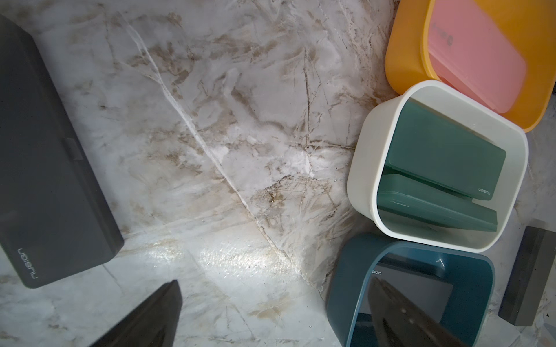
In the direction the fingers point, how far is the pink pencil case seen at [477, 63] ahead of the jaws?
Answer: 0.221 meters
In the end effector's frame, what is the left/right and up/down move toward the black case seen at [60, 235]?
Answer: 0.181 meters to the left and 0.025 meters down
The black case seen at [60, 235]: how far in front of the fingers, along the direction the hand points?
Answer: 0.065 meters
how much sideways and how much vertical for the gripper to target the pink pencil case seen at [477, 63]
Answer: 0.257 meters to the right and 0.101 meters up
